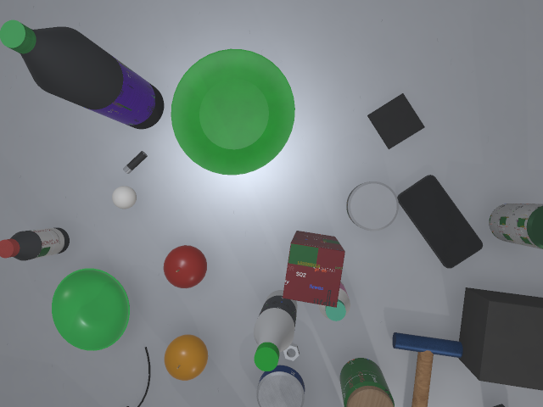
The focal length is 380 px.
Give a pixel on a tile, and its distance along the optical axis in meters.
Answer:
(395, 121), 0.661 meters

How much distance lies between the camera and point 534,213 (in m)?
0.530

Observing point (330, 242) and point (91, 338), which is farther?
point (91, 338)

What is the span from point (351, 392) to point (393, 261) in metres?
0.227

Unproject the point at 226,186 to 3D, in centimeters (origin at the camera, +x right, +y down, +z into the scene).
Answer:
(-8.3, -3.1, 69.7)

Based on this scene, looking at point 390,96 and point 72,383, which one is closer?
point 390,96

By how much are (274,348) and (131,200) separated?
0.388 meters

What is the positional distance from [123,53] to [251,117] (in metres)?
0.279

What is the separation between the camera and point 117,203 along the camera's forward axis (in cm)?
67.8

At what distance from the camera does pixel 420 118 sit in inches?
26.00

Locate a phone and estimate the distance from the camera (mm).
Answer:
[439, 221], 651 mm

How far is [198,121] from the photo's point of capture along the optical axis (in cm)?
69.7

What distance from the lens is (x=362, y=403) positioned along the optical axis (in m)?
0.563

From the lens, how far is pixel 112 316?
0.719m

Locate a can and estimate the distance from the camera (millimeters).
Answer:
(281,388), 655 millimeters

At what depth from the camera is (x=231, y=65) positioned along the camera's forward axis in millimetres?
683

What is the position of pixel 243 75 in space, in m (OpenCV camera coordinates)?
(-0.052, -0.235, 0.686)

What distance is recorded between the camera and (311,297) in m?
0.483

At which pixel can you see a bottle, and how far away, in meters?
(84, 74), 0.473 meters

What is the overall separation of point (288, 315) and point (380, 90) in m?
0.420

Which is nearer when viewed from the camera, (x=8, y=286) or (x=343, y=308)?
(x=343, y=308)
